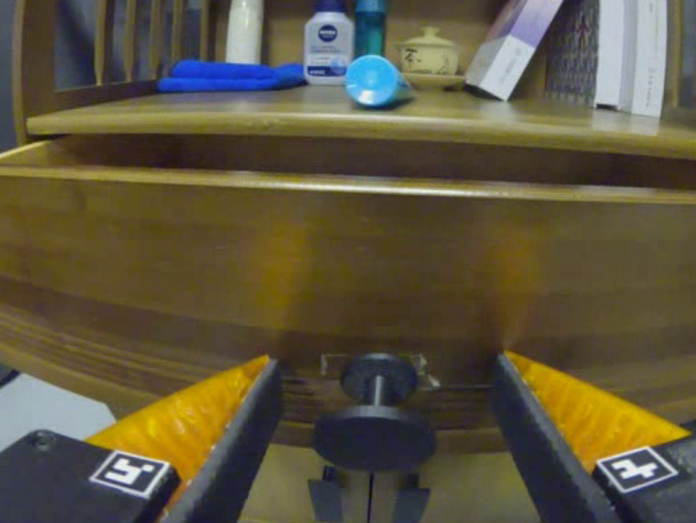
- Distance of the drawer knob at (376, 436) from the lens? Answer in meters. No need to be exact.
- 0.12 m, roughly.
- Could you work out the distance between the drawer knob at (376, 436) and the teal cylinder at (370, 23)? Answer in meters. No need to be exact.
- Looks like 0.50 m.
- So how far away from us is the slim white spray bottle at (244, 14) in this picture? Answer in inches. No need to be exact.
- Estimated at 17 in.
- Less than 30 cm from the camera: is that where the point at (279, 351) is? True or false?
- true
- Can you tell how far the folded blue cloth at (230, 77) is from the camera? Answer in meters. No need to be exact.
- I'd say 0.39 m.
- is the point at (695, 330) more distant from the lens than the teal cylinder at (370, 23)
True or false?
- false
